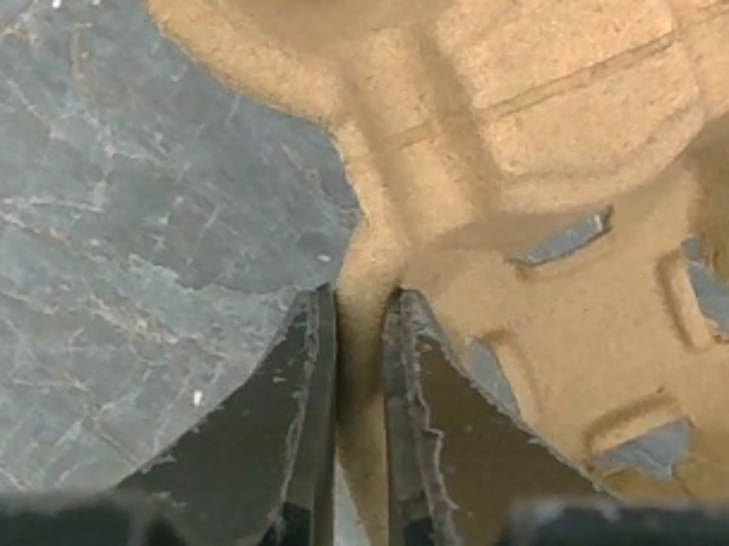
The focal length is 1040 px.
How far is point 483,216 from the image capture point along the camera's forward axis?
0.456ft

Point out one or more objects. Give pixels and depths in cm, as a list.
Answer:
- brown pulp cup carrier (562, 49): 13.7 cm

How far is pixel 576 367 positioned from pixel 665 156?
0.147ft

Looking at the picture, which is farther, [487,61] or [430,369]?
[487,61]

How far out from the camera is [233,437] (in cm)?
9.3

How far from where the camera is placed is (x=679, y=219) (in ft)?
0.572

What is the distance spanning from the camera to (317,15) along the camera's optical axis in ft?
0.481

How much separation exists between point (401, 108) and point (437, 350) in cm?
3.7

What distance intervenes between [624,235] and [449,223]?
0.150 feet

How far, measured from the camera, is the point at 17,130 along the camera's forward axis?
397 mm

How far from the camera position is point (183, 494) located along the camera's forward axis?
0.080 metres

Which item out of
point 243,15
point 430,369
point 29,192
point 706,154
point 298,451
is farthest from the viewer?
point 29,192

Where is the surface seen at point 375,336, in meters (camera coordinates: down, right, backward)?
(0.007, 0.001, -0.123)

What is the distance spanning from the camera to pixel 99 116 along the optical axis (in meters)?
0.407

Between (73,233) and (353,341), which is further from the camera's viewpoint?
(73,233)

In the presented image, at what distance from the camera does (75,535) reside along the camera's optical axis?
0.034m

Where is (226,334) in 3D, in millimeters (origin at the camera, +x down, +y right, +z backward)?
(24, -54, -413)

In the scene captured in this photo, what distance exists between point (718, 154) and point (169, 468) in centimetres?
11.4
